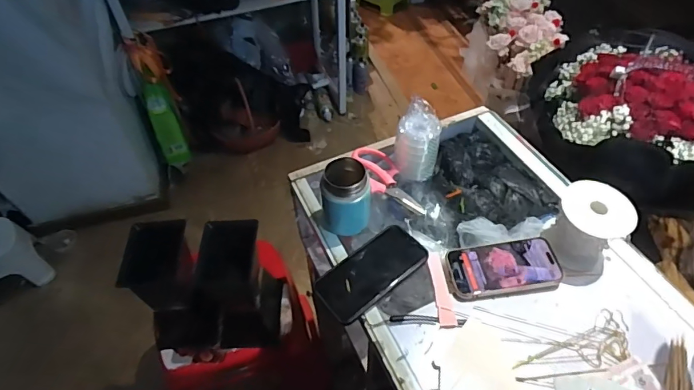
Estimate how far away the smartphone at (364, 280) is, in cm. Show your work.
Opposite edges: (326, 307), (414, 238)
True size across the view ≈ 15.4 cm
Size in the image = sqrt((414 - 326)^2 + (307 - 238)^2) = 112 px
Focal length ≈ 440 px
Depth = focal length * true size / size in the image = 440 * 15.4 / 112 = 60.5 cm
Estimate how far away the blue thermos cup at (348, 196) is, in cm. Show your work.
Opposite edges: (341, 157), (350, 236)
True size across the view ≈ 11.4 cm
Size in the image = sqrt((350 - 341)^2 + (236 - 157)^2) = 80 px
Depth = focal length * true size / size in the image = 440 * 11.4 / 80 = 62.7 cm
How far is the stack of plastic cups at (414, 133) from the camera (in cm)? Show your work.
Opposite edges: (423, 98), (409, 180)
True size across the view ≈ 13.4 cm
Size in the image = sqrt((423 - 409)^2 + (180 - 98)^2) = 83 px
Depth = focal length * true size / size in the image = 440 * 13.4 / 83 = 71.0 cm
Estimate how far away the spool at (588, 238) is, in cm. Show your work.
Opposite edges: (625, 195), (562, 281)
True size across the view ≈ 14.6 cm
Size in the image = sqrt((625 - 562)^2 + (281 - 195)^2) = 107 px
Depth = focal length * true size / size in the image = 440 * 14.6 / 107 = 60.0 cm
